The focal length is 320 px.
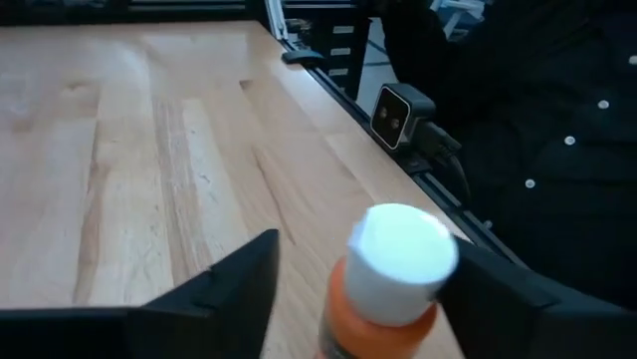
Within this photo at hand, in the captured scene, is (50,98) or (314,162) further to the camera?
(50,98)

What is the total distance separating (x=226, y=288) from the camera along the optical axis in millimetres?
65

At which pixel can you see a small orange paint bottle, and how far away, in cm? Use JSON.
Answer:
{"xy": [388, 284], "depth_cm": 7.3}

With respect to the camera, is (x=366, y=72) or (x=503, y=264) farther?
(x=366, y=72)

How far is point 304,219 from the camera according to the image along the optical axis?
22.0cm

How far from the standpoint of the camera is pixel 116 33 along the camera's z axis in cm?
45.7

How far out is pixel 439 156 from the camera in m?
0.24

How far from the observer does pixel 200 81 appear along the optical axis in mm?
367

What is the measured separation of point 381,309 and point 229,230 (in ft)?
0.49

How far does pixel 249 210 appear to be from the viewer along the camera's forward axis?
221 mm

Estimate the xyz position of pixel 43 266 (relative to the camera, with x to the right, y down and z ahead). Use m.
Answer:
(-0.153, 0.046, 0.176)

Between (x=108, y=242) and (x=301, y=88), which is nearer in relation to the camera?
(x=108, y=242)

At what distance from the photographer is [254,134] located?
29.5 centimetres

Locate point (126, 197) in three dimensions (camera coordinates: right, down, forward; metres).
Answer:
(-0.134, 0.010, 0.221)

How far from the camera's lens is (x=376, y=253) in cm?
7.6

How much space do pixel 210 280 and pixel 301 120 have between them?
26.6cm

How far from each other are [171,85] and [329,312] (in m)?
0.34

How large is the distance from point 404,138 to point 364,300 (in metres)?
0.20
